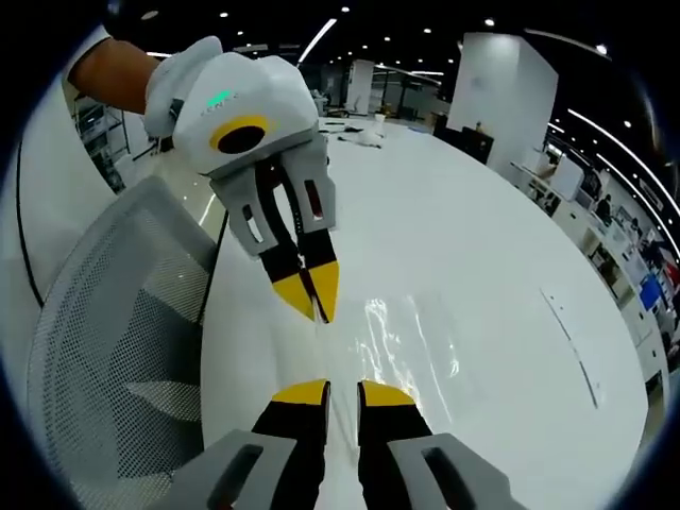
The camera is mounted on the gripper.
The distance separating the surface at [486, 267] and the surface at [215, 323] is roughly 436 millimetres.
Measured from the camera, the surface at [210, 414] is 158 millimetres away.
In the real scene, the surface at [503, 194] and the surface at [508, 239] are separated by 396 millimetres, point to point.
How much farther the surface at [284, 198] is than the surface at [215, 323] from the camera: 200 millimetres.
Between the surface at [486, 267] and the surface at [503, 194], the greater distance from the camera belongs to the surface at [503, 194].
